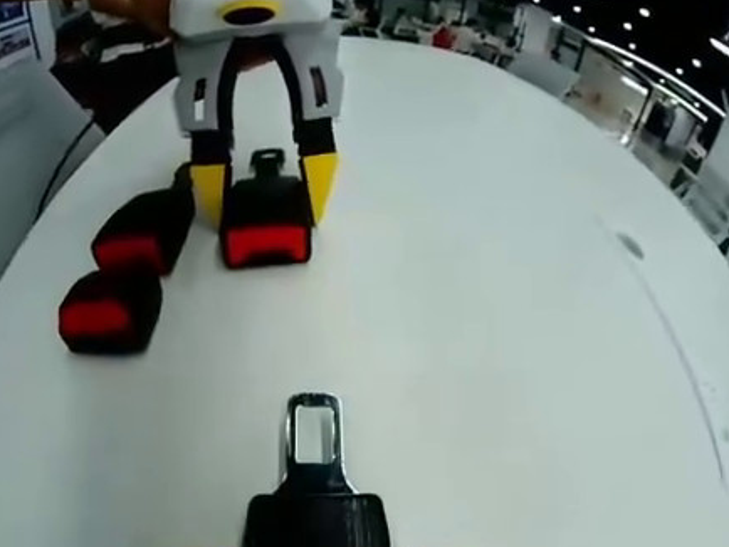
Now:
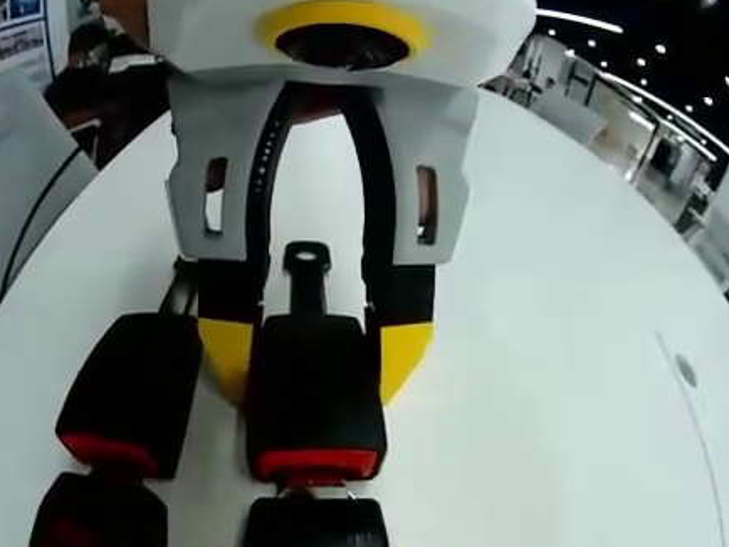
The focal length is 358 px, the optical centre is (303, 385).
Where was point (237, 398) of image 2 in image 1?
[216, 223]
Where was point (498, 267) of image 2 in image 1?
[429, 162]
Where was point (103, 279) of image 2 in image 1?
[120, 193]
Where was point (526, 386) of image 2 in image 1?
[445, 226]
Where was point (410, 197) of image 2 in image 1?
[308, 83]
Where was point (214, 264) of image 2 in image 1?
[200, 134]
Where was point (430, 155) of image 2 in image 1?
[316, 60]
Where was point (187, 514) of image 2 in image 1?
[176, 299]
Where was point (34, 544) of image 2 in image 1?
[61, 312]
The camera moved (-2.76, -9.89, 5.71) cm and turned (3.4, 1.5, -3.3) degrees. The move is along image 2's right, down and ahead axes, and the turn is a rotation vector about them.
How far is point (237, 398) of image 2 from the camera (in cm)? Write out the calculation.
In image 1: (216, 223)
Lens distortion: too large to triangulate
Estimated depth ≈ 16.1 cm
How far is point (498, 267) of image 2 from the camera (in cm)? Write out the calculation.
In image 1: (429, 162)
Lens distortion: too large to triangulate
Estimated depth ≈ 24.2 cm
